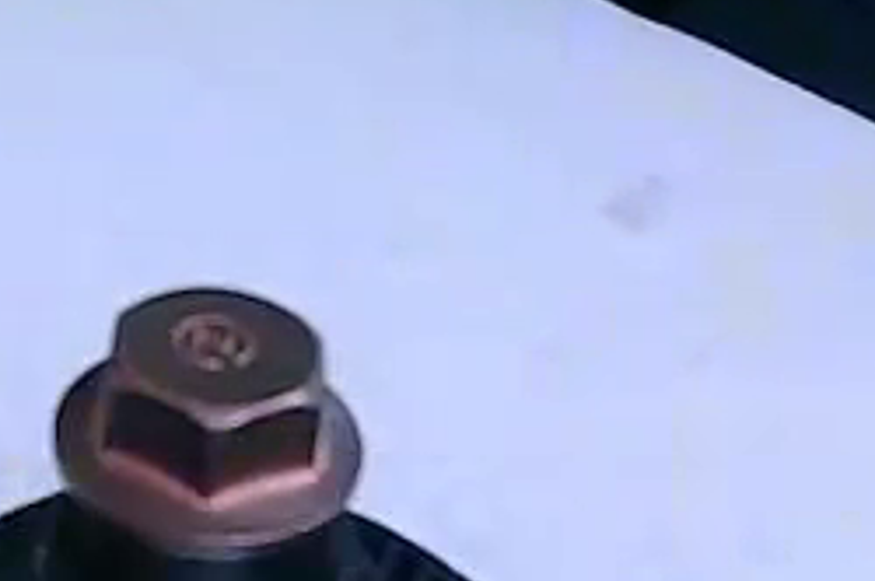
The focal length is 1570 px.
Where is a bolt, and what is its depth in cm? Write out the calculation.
Location: (211, 442)
Opposite edges: (57, 421), (351, 421)
Apparent span = 351 - 57 = 294 px
Real span ≈ 2.2 cm
Distance from the camera = focal length · real span / apparent span = 1570 · 2.2 / 294 = 11.7 cm
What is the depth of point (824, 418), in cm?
34.1
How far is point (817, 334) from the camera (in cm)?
36.6
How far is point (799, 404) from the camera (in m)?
0.343
